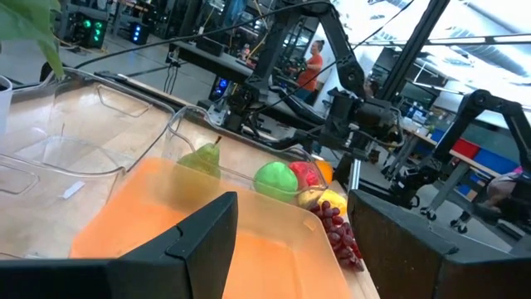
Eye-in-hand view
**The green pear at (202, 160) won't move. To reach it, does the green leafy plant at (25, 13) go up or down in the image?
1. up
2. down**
2. down

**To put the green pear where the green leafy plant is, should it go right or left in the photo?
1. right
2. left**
2. left

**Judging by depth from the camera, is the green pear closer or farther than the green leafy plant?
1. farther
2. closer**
1. farther

